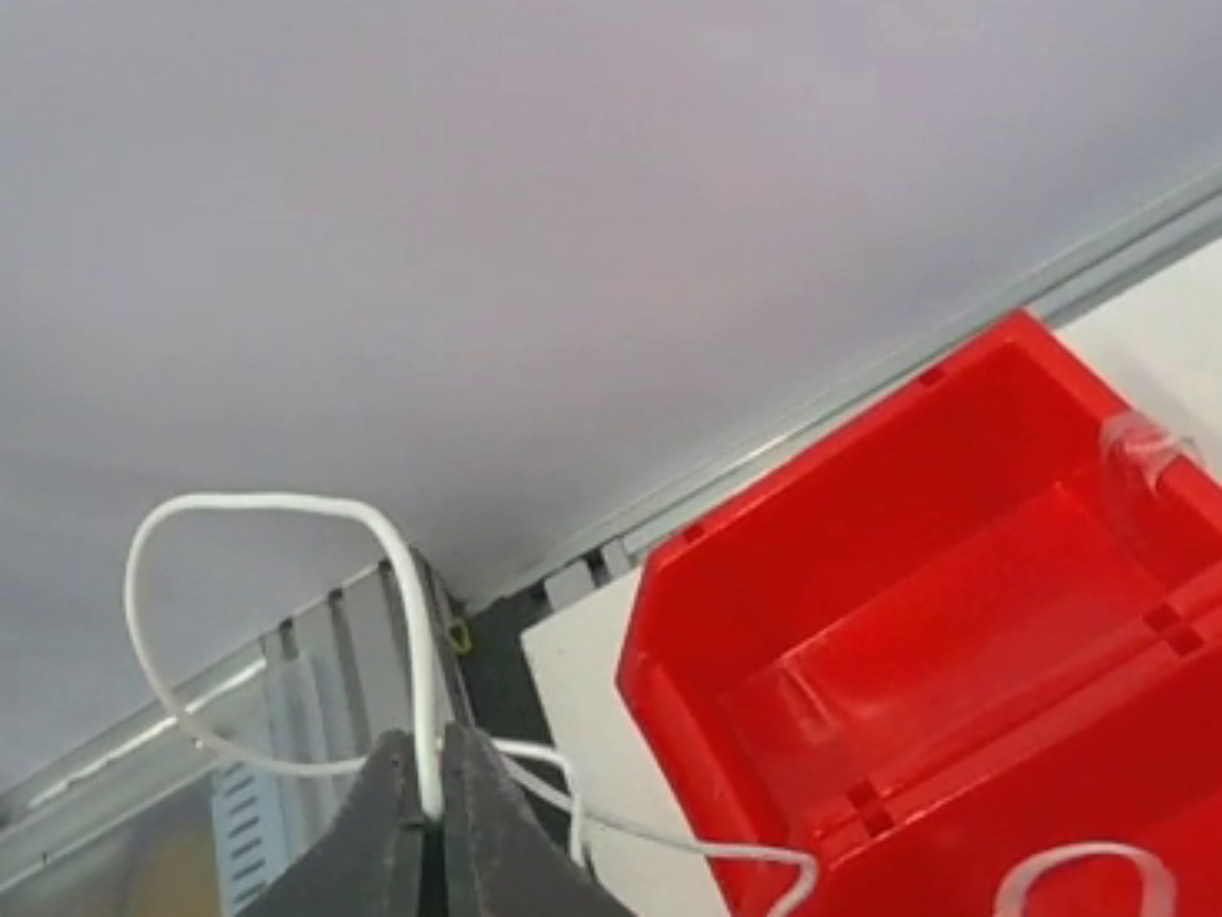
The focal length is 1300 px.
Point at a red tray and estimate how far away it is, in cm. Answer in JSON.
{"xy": [981, 546], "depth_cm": 45.1}
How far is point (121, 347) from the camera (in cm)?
49.8
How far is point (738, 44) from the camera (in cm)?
45.8
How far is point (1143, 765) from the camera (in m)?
0.351
